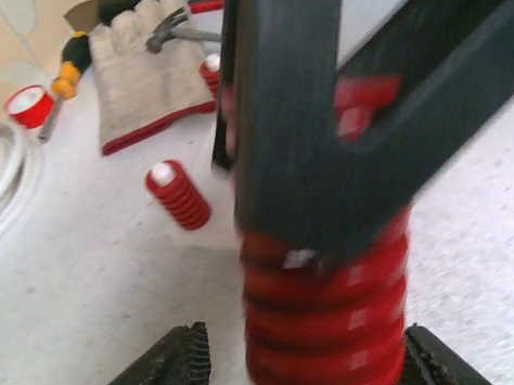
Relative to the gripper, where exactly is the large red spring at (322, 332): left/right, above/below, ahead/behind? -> 0.3cm right, 2.4cm up, 2.0cm back
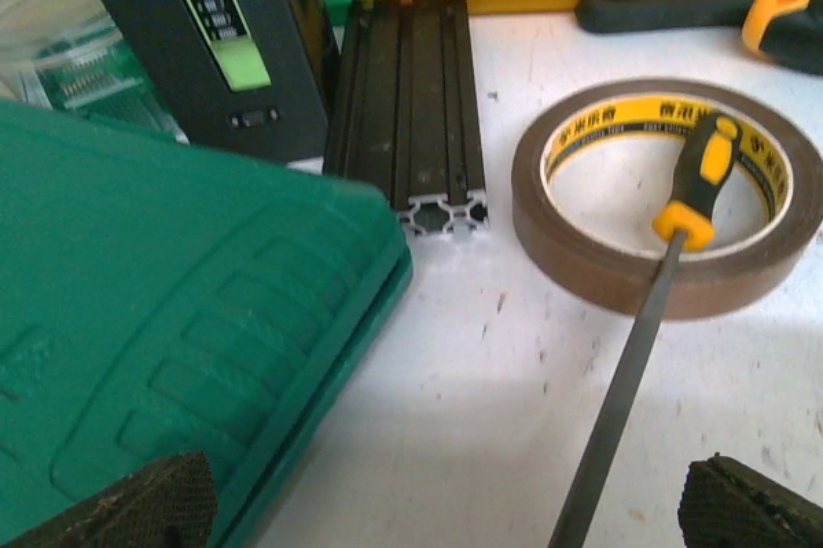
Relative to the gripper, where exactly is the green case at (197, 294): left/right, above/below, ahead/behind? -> 6.4cm left, 1.6cm up, 4.8cm forward
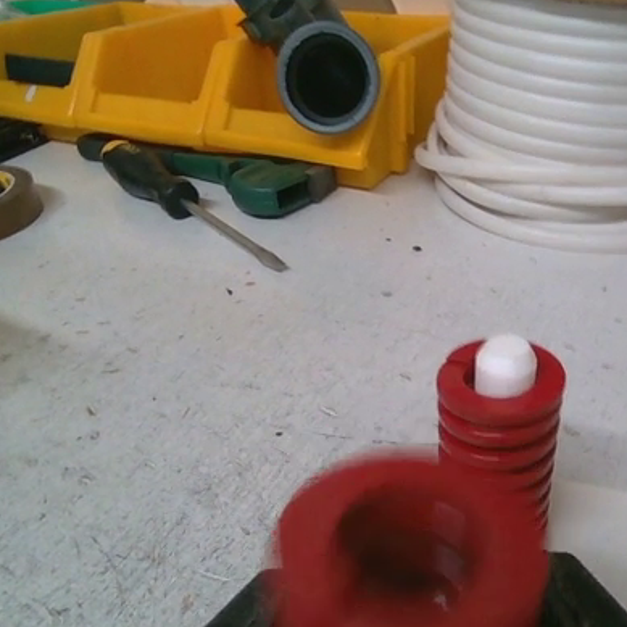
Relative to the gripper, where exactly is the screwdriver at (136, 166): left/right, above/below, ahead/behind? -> 17.2cm left, 1.3cm up, 32.9cm forward
